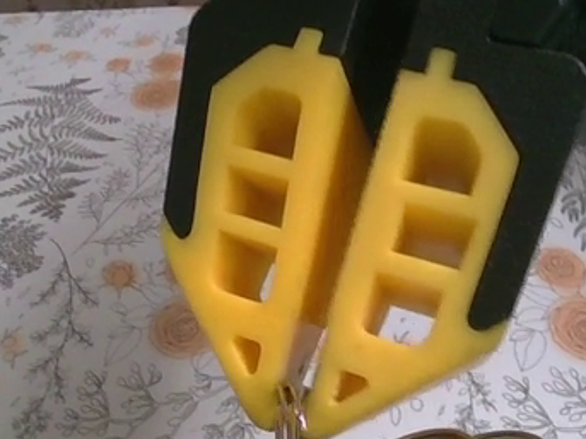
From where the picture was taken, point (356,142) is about 5 inches away.
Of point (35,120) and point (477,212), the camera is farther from point (35,120).
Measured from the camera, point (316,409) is 4 inches away.
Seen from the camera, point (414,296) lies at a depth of 4 inches.
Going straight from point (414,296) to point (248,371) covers 1 inch.
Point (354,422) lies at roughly 4 inches from the camera.
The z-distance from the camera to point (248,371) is 4 inches.
